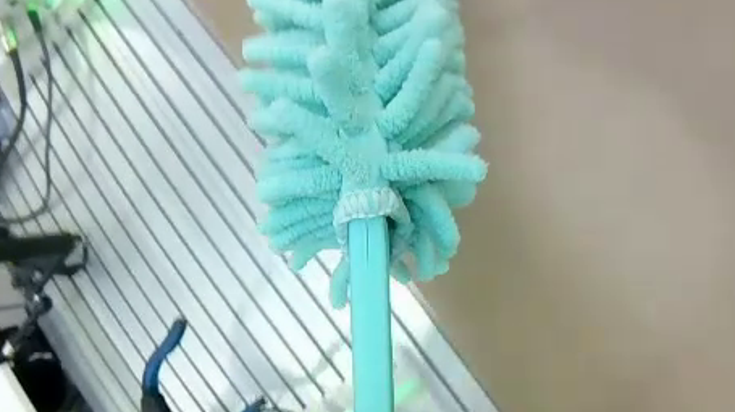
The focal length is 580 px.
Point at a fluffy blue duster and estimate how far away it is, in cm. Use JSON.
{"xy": [354, 73], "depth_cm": 12.9}
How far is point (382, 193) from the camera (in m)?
0.130
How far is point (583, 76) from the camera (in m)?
0.358
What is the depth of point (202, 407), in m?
0.677
